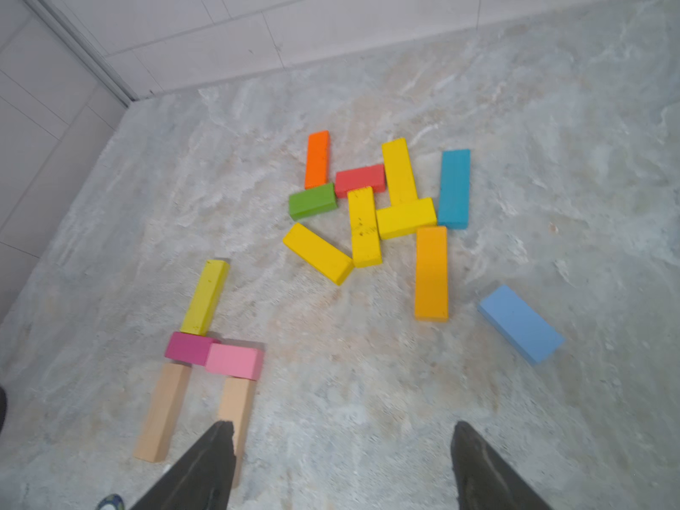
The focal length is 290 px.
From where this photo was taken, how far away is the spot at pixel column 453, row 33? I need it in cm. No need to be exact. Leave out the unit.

43

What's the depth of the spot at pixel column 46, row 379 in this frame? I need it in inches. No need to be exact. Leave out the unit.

15

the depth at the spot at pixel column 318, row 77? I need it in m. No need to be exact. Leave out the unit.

0.50

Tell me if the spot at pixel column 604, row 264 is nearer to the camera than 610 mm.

yes

